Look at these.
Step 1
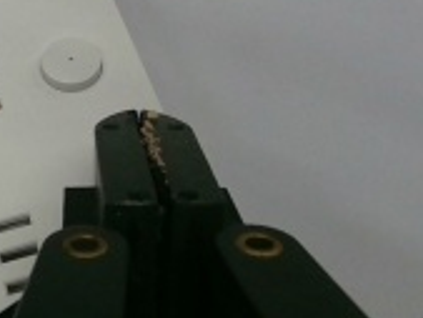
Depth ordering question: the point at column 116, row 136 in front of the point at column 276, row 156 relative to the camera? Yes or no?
yes

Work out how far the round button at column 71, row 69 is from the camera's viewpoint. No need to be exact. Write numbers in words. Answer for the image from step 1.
twelve centimetres

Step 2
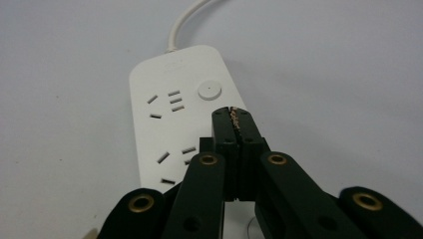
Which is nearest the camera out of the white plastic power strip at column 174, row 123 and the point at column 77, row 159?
the white plastic power strip at column 174, row 123

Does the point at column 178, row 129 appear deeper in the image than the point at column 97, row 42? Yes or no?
no

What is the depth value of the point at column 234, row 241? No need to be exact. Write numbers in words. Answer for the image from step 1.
eight centimetres

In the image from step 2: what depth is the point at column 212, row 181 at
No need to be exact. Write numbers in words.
six centimetres

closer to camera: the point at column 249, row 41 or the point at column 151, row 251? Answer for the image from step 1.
the point at column 151, row 251

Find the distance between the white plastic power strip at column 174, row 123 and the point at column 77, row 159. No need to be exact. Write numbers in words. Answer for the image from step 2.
eight centimetres

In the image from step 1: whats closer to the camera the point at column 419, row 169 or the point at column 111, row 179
the point at column 111, row 179

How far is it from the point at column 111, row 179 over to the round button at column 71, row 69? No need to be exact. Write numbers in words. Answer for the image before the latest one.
five centimetres

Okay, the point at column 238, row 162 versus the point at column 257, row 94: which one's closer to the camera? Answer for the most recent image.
the point at column 238, row 162

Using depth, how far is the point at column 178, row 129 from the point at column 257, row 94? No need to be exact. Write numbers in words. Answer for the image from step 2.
eight centimetres

